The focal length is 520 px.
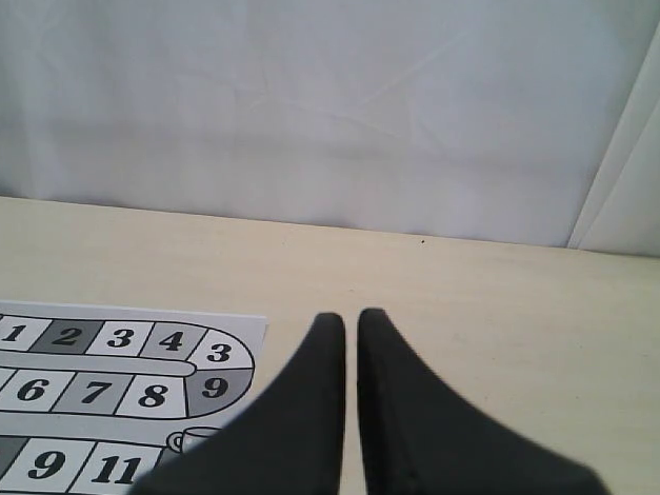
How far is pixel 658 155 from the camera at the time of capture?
64.6cm

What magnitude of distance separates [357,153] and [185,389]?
38.2cm

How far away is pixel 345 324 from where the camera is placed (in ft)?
0.348

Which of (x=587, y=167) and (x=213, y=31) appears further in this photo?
(x=587, y=167)

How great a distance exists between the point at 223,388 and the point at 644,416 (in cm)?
34.6

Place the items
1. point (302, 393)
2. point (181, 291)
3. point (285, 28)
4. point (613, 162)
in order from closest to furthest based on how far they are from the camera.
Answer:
point (302, 393) → point (181, 291) → point (285, 28) → point (613, 162)

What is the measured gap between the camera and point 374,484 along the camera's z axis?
0.091m

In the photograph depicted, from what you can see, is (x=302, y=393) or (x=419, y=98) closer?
(x=302, y=393)

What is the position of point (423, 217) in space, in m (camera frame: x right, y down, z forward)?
(0.130, -0.042, 0.718)

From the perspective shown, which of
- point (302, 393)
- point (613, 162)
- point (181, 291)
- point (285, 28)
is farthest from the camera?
point (613, 162)

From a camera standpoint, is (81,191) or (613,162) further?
(81,191)

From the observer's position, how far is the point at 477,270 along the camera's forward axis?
641 mm

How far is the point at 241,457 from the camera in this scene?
2.39 inches

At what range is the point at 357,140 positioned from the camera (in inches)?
26.47

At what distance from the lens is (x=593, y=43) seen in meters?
0.600

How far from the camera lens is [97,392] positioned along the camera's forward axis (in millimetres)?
414

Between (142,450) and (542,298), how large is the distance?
441 millimetres

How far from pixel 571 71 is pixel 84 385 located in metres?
0.610

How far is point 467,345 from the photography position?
1.647ft

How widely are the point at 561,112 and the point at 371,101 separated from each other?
0.771 feet

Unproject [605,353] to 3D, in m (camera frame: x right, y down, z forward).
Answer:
(0.267, 0.102, 0.511)

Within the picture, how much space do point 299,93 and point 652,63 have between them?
415 millimetres

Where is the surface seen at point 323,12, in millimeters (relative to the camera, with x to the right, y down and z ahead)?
(-7, -276, 602)
